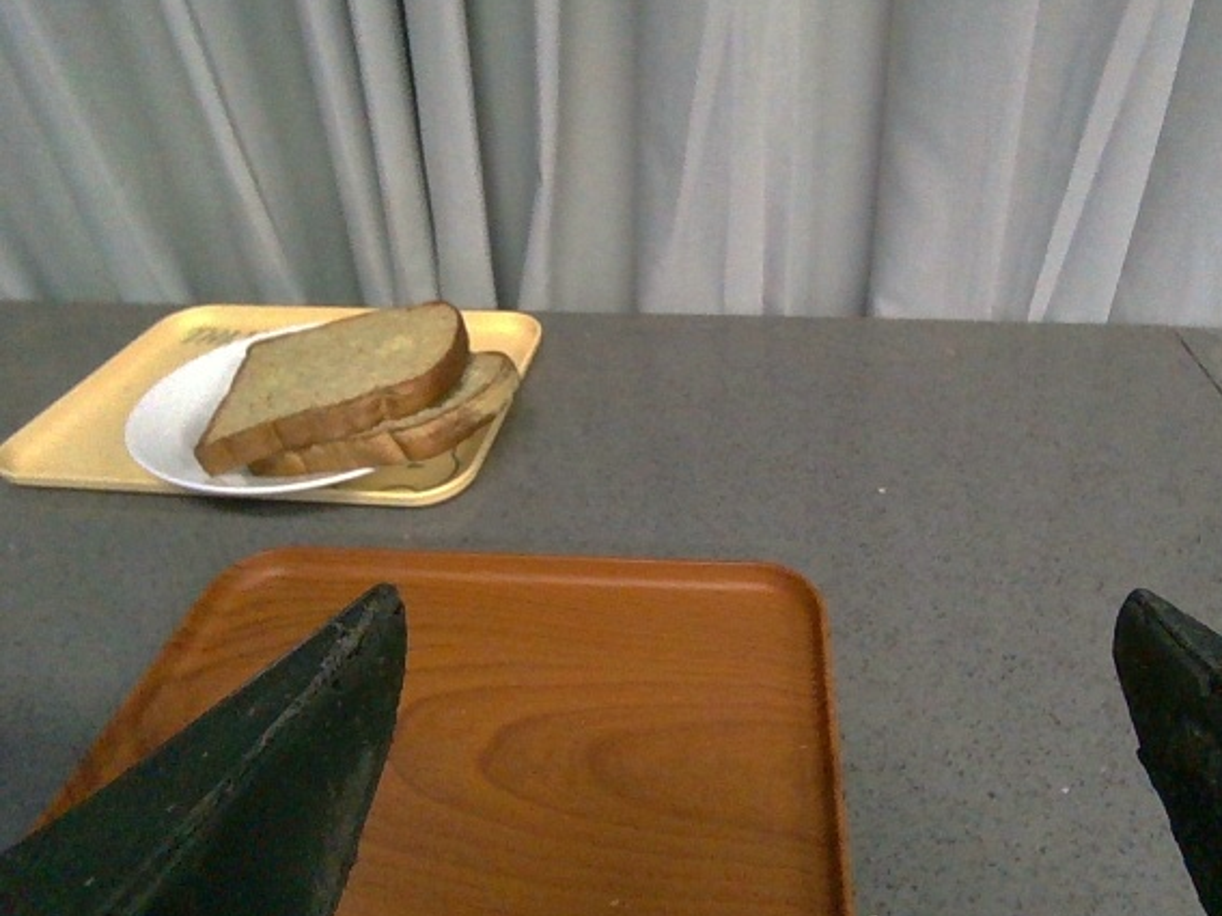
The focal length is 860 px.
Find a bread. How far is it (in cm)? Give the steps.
Location: (313, 386)
Endpoints: (215, 414), (467, 340)
Span in pixels = sqrt((467 - 215)**2 + (414 - 340)**2) = 263 px
Physical span ~ 14.6 cm
Depth = focal length * physical span / span in pixels = 860 * 14.6 / 263 = 47.7 cm
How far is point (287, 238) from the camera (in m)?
0.701
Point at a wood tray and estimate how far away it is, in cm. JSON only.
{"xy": [615, 753], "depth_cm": 35.7}
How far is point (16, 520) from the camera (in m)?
0.495
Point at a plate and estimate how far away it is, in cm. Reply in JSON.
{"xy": [164, 425], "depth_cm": 53.9}
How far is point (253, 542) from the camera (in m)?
0.478
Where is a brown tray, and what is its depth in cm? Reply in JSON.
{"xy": [70, 447], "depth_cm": 55.4}
